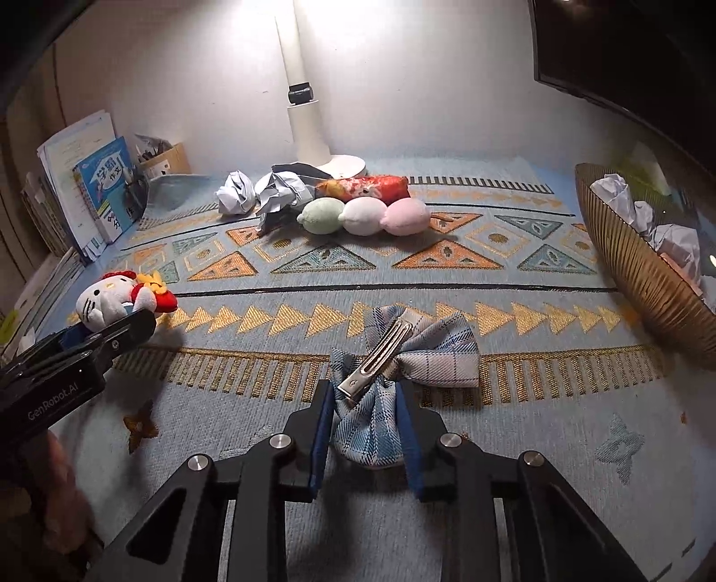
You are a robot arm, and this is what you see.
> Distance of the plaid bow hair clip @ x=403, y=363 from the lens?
0.13 m
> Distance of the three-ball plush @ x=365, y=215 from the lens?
0.21 m
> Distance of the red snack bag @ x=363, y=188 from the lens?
0.23 m
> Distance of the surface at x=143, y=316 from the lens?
0.13 m
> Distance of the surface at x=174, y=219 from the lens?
0.37 m
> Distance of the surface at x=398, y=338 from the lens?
0.13 m
